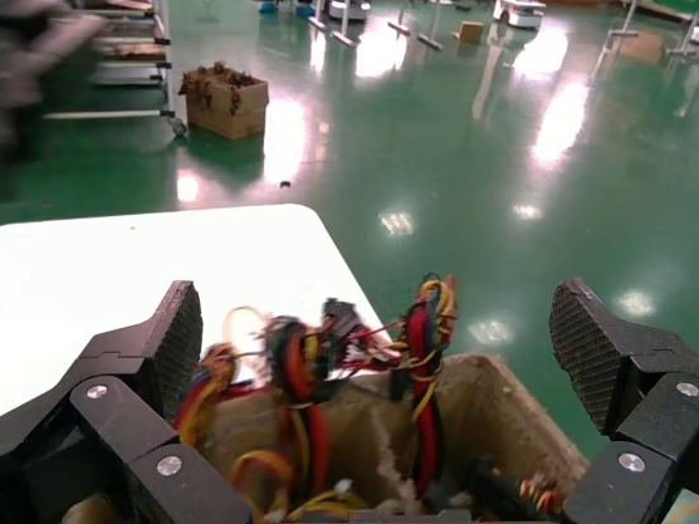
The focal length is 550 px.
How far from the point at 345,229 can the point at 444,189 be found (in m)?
0.674

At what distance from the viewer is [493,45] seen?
5.363 m

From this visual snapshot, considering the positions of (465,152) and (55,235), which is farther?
(465,152)

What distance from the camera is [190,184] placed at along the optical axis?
2471 mm

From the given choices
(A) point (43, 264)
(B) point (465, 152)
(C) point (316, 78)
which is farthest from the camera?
(C) point (316, 78)

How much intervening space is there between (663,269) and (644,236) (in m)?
0.264

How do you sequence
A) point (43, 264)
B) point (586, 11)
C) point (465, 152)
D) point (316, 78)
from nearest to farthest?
point (43, 264) < point (465, 152) < point (316, 78) < point (586, 11)

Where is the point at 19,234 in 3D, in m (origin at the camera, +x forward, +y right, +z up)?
(0.898, -0.550, 0.046)

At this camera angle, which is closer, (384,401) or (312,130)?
(384,401)

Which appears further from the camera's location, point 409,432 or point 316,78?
point 316,78

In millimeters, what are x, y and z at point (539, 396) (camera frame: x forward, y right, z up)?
(1636, 566, -401)

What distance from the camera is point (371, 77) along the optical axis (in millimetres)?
4075

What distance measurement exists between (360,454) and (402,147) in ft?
9.227

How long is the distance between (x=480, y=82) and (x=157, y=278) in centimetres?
396.5

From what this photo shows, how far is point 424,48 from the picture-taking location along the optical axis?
494.5cm

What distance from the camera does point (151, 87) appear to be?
338.7 cm

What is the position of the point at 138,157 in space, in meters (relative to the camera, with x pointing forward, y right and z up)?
(2.613, -1.012, 0.501)

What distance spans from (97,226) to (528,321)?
148.3 centimetres

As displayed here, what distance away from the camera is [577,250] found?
7.771 ft

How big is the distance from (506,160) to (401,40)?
2.519 metres

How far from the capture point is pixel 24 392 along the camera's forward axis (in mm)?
649

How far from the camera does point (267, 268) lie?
0.906 metres

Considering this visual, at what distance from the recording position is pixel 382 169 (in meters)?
2.809
